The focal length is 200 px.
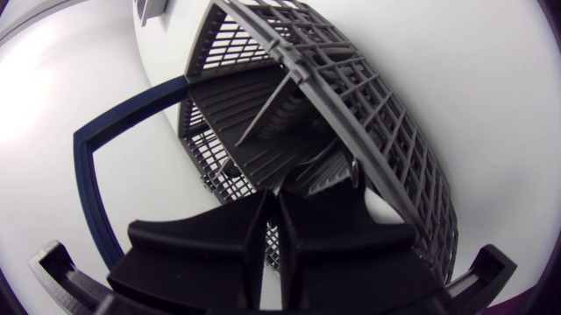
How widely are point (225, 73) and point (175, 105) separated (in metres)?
0.361

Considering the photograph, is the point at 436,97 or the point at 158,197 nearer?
the point at 436,97

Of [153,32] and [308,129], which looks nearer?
[308,129]

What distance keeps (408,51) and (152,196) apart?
1.929 feet

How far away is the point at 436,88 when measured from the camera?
4.59 inches

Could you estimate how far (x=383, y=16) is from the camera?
121mm

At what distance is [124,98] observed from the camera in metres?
0.514

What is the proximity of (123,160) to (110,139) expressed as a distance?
0.444 m

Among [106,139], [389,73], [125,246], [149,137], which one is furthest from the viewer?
[149,137]

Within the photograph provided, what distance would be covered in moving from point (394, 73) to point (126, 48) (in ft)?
2.921

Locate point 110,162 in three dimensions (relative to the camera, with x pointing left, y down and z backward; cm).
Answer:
(45.6, 5.5, -42.0)

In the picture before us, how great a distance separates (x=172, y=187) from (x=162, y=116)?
232 millimetres

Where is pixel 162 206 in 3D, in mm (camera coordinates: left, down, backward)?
(294, 170, -457)

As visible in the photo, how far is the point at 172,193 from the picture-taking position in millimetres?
485

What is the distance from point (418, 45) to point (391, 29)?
27 millimetres

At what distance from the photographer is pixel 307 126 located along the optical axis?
17.7cm

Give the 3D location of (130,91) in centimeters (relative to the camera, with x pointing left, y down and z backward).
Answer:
(48.2, -17.5, -53.3)

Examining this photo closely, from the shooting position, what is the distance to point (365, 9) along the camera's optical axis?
128 mm

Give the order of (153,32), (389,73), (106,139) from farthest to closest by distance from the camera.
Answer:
1. (153,32)
2. (389,73)
3. (106,139)

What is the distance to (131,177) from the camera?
44.1 centimetres

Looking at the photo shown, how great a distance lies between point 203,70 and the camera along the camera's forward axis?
0.530ft

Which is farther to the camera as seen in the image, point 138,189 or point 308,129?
point 138,189

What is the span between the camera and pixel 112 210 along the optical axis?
0.374m
